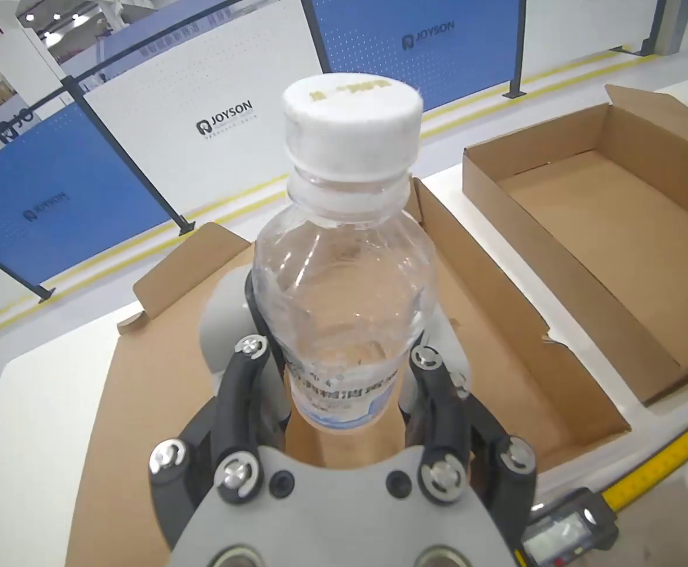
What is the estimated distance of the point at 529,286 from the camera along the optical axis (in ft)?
0.951

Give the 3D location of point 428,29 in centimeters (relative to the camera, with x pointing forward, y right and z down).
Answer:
(182.8, 57.6, -173.0)

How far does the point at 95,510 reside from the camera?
24.8 centimetres

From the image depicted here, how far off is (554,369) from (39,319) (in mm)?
3304

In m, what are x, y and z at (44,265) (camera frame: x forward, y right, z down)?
(2.212, -2.585, -0.161)

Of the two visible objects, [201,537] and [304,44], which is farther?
[304,44]

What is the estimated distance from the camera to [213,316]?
0.105 metres

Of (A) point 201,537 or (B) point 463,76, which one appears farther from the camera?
(B) point 463,76

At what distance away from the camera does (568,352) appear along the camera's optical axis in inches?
7.23

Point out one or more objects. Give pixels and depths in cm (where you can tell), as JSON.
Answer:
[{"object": "clear bottle", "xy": [347, 282]}, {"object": "white cap", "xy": [353, 125], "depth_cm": 5.9}]

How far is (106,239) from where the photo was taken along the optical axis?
2242 mm

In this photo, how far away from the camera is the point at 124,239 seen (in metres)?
2.281

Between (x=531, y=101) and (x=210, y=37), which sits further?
(x=531, y=101)

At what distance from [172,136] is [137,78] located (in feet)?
1.196

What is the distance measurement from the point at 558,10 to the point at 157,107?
293.5 centimetres

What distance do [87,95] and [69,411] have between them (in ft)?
7.156

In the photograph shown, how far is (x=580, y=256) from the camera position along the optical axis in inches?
11.52

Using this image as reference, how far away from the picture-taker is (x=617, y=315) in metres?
0.197
